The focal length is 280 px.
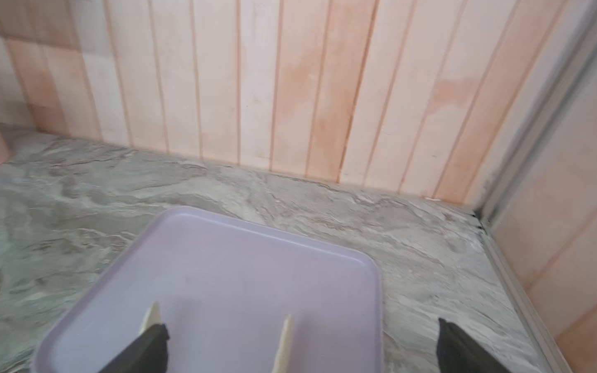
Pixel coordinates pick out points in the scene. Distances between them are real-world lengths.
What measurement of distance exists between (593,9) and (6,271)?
2.540 feet

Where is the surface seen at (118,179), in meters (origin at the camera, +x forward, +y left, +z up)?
(0.472, 0.300, 0.011)

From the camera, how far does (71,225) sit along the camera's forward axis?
15.23 inches

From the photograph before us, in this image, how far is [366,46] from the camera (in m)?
0.412

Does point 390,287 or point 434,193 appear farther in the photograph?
point 434,193

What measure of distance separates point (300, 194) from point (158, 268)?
0.784ft

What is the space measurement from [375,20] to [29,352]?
20.84 inches

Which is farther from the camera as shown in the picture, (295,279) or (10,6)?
(10,6)

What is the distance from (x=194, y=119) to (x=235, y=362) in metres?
0.392

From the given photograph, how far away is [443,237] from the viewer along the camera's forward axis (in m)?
0.438

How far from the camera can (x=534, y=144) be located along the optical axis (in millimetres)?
421

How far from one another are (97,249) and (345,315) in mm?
317

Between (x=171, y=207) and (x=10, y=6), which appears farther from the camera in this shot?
(x=10, y=6)

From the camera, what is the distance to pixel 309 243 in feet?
1.290

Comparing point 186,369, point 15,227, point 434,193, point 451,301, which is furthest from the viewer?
point 434,193

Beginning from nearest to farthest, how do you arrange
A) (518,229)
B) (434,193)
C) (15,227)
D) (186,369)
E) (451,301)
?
(186,369) → (451,301) → (15,227) → (518,229) → (434,193)

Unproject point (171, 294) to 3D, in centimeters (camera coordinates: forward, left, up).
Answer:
(32.0, 14.3, -11.4)

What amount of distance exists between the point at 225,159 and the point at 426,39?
39.3 cm

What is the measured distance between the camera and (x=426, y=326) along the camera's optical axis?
0.318 m

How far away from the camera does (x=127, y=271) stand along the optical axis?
0.337 meters

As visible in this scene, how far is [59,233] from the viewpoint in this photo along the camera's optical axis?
37.5cm

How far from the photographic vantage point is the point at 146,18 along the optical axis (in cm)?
44.5

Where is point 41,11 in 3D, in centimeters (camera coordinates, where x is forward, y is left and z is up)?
(46.7, 42.8, 27.2)
